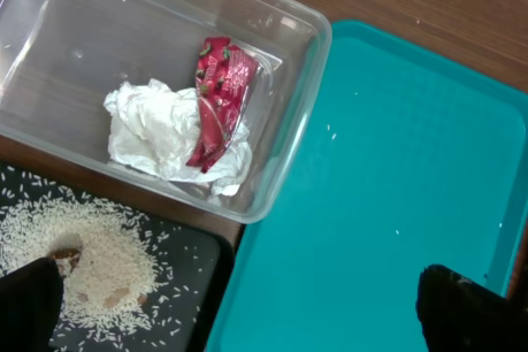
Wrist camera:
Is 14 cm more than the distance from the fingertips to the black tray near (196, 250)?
No.

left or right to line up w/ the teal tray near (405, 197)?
right

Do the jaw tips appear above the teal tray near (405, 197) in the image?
No.

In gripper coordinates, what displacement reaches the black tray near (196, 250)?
Left 4.6 cm, down 19.1 cm, forward 22.6 cm.

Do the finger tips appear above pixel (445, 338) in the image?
Yes.

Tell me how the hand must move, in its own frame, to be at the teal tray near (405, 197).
Right 18.4 cm, down 16.2 cm, forward 28.0 cm.

